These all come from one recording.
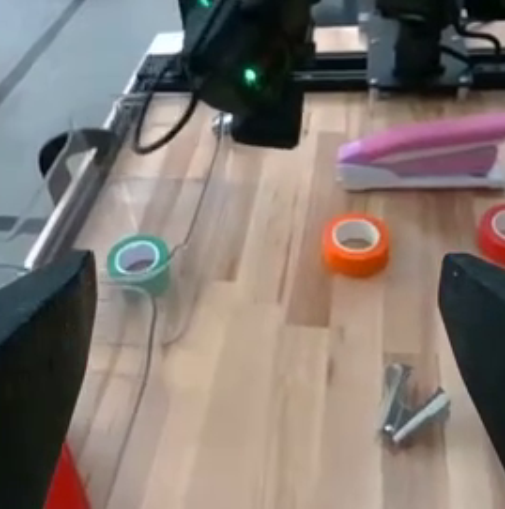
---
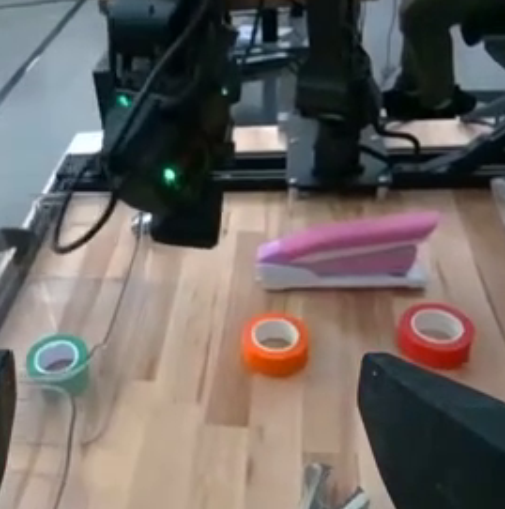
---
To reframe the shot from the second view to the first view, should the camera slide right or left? left
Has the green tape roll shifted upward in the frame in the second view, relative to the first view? no
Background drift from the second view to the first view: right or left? right
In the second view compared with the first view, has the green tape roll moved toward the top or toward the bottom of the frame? toward the bottom
